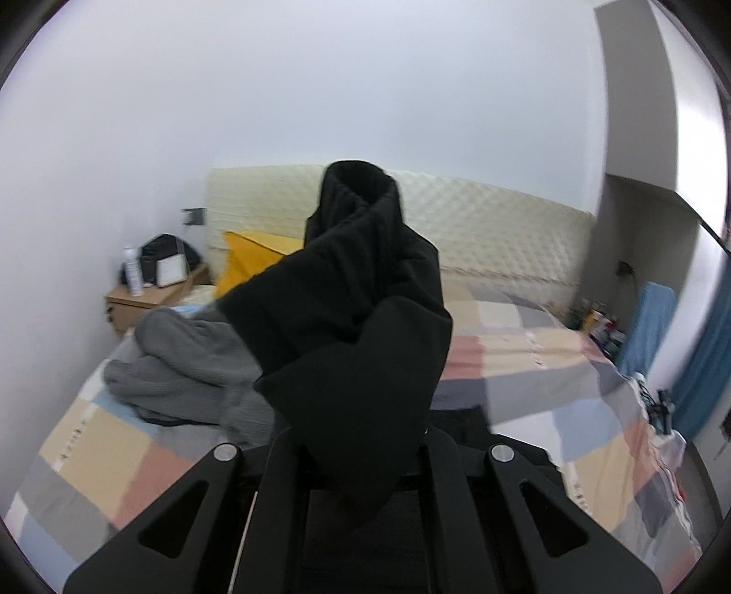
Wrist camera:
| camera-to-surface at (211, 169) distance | 38.6 inches |
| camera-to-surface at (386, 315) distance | 3.5 inches |
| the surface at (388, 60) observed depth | 32.0 inches |
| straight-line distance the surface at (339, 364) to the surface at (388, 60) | 48.5 inches |
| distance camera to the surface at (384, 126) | 37.0 inches |
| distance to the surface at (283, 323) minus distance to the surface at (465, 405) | -21.4 inches |
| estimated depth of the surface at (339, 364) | 3.0 inches |
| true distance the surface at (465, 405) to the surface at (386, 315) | 25.0 inches |
